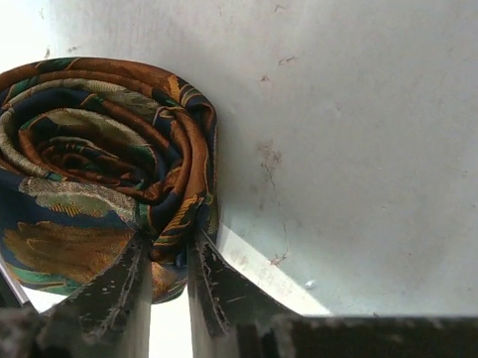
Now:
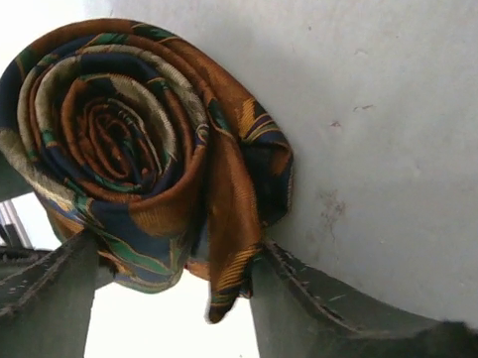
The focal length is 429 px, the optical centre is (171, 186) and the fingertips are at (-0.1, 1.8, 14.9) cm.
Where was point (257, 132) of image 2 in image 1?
[184, 99]
